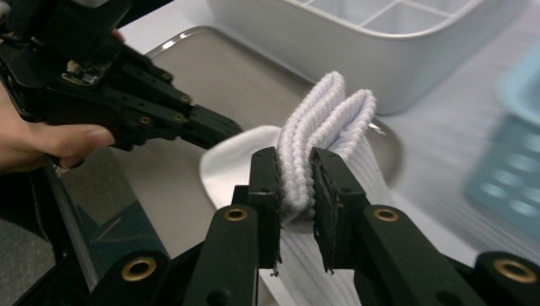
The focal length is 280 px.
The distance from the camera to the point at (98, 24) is 6 inches.
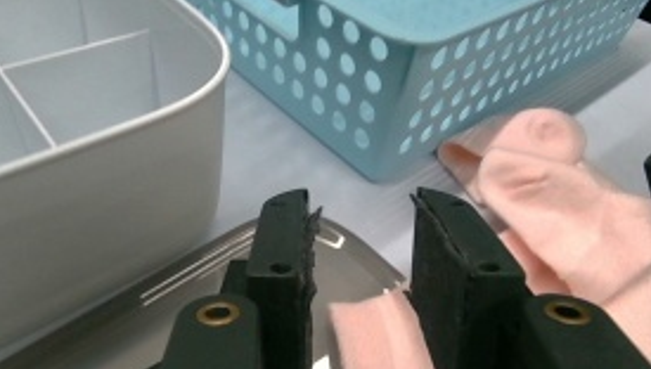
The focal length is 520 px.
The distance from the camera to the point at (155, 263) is 7 inches.
